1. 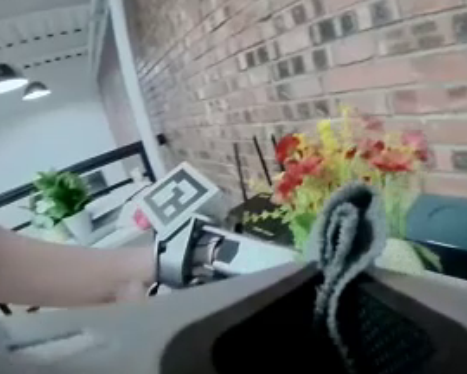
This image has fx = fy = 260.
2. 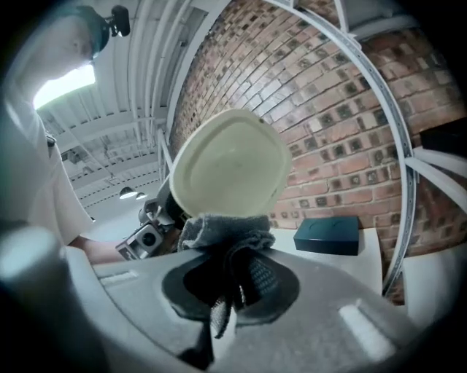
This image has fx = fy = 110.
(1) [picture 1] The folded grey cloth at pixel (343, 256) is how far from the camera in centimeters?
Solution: About 9.6 cm.
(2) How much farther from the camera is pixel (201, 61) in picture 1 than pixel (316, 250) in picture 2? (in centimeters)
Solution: 74.4 cm.
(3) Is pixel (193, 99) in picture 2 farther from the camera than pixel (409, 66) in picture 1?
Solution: Yes.
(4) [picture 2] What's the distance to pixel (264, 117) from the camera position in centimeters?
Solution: About 46.7 cm.
